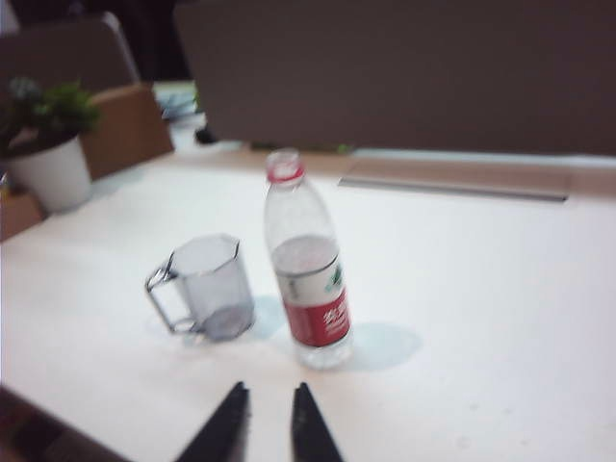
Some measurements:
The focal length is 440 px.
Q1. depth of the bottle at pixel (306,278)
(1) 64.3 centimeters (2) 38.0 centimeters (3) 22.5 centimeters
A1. 2

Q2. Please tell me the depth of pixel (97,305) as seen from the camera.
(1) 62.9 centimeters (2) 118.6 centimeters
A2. 1

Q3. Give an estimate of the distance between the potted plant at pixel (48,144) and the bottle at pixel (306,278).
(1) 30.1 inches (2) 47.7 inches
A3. 1

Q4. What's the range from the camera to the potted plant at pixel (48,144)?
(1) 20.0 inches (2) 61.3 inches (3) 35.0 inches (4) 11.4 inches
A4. 3

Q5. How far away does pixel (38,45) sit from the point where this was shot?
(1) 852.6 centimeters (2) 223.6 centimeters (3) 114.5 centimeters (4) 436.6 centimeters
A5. 3

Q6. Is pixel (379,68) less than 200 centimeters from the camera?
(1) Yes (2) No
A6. 1

